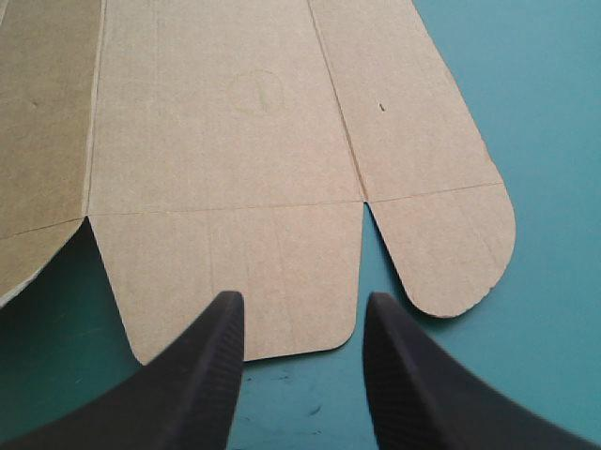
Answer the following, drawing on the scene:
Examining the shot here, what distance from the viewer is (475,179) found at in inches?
13.19

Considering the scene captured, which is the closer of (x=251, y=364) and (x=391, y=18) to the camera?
(x=251, y=364)

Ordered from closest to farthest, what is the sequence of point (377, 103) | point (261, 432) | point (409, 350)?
point (409, 350) < point (261, 432) < point (377, 103)

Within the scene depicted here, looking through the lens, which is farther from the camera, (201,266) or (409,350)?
(201,266)

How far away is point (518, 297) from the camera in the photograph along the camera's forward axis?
28.8cm

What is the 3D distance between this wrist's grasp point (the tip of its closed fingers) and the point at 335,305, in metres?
0.158

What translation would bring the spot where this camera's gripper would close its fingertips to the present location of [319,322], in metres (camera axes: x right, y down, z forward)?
(0.010, 0.038, 0.148)

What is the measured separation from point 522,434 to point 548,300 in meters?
0.258

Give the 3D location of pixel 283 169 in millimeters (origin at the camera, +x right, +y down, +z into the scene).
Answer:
(-12, -24, 330)

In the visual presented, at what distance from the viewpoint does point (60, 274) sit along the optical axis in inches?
11.14

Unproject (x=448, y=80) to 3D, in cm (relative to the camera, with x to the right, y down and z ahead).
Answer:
(12.5, -10.4, 39.3)

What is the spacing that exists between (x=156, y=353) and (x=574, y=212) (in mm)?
287

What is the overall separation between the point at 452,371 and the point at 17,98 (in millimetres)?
372

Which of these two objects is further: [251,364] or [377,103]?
[377,103]

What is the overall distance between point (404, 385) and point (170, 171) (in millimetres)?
265

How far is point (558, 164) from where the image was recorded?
0.348 metres

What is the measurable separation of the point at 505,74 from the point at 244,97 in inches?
8.84

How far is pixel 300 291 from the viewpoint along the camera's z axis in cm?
27.9

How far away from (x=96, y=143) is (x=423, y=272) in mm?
239

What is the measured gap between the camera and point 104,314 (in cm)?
27.0

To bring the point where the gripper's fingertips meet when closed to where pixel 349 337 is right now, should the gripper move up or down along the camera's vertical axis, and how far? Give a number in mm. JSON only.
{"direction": "down", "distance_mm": 46}

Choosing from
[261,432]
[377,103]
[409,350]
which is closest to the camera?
[409,350]

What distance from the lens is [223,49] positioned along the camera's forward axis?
399 millimetres

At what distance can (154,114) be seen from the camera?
0.349 meters

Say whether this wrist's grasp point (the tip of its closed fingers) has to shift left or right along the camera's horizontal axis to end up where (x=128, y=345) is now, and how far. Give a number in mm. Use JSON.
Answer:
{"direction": "left", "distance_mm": 97}

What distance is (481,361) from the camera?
0.266m

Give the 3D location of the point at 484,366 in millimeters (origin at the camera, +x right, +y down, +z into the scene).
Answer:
(104, 92, 264)
